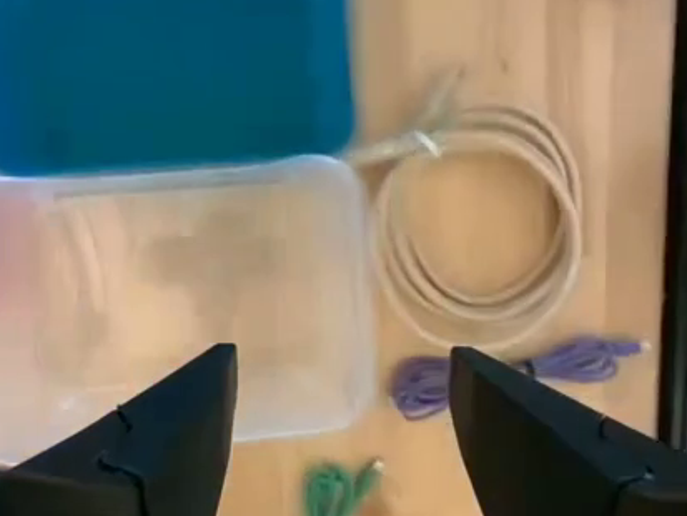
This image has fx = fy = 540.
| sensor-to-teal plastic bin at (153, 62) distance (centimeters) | 31 |
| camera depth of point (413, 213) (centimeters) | 36 |
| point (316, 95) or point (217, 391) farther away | point (316, 95) |
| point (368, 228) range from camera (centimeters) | 35 |
